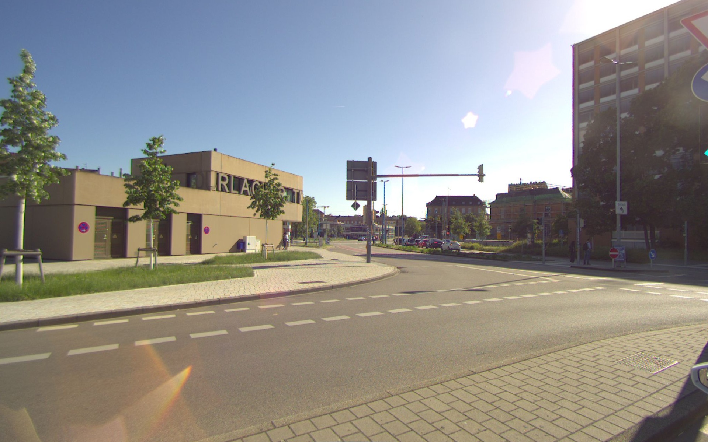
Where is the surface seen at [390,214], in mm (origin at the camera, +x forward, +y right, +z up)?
(78090, 7269, 1863)

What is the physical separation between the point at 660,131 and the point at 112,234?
45.9m

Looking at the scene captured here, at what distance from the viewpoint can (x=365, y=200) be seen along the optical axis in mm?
22068

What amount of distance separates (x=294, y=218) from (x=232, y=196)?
906 cm

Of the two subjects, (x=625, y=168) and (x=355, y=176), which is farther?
(x=625, y=168)

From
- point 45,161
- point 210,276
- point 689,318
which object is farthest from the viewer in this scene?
point 210,276

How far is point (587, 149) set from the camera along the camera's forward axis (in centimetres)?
4298

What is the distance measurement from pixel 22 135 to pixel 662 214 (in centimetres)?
4656

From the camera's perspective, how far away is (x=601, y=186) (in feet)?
131

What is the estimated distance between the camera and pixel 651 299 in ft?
28.0

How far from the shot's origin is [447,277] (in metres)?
12.9

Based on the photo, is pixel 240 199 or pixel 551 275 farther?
pixel 240 199

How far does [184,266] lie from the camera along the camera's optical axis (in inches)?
591

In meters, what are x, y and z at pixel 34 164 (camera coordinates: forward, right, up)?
(9.60, -8.52, 1.51)

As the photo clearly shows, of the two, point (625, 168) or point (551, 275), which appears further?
point (625, 168)

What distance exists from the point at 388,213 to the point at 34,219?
63.3 meters

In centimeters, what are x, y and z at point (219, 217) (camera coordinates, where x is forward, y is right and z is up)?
(2823, -1068, 50)

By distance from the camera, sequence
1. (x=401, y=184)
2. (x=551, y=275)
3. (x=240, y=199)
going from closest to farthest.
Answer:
(x=551, y=275) < (x=240, y=199) < (x=401, y=184)

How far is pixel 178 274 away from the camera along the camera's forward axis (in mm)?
11771

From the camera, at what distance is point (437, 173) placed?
77.1 feet

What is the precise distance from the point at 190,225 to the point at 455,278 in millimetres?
20550

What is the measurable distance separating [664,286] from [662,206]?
1271 inches

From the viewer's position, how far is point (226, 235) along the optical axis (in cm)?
2892
